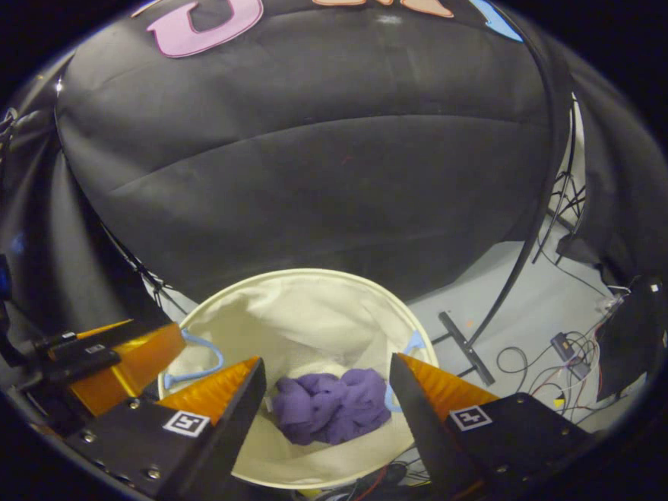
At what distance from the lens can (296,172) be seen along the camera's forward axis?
476 millimetres

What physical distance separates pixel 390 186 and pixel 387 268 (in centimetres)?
28.6

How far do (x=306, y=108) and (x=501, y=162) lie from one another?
0.49 meters

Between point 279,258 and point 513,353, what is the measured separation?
91.8cm

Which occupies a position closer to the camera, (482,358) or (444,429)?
(444,429)

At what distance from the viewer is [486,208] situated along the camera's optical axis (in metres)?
0.58

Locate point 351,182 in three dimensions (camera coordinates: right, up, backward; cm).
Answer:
(3.9, 16.8, -50.7)

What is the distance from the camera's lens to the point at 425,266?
714 mm

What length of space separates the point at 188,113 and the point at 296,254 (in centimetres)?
46.4

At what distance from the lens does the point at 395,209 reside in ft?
1.85

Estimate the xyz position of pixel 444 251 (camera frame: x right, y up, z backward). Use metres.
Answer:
(0.335, 0.001, -0.680)

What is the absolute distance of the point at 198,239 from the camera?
1.773 feet

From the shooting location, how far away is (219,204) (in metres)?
0.50

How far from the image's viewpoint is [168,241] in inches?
20.75

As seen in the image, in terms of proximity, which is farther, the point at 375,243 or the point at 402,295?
the point at 402,295

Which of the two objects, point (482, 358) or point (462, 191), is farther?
point (482, 358)

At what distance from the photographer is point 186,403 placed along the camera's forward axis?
7.7cm
